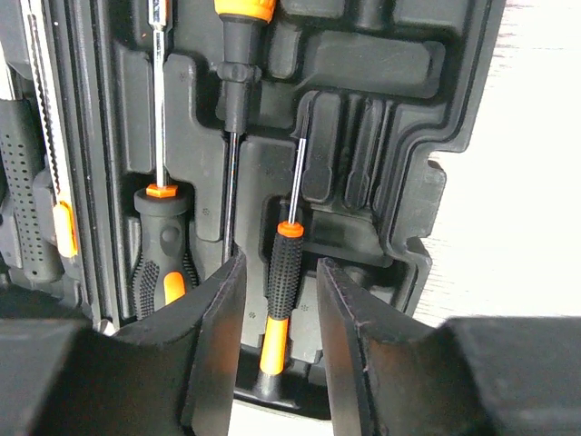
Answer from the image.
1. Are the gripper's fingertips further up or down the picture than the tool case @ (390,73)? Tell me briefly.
In the picture, the gripper's fingertips appear further down.
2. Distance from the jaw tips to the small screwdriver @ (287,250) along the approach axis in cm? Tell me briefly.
Something like 0.8 centimetres.
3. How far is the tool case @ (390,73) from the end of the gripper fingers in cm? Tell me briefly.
8.8 centimetres, roughly.
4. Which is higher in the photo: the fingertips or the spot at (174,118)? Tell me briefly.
In the photo, the spot at (174,118) appears higher than the fingertips.
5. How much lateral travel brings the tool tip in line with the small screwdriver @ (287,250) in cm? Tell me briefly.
That's 0.3 centimetres to the right.
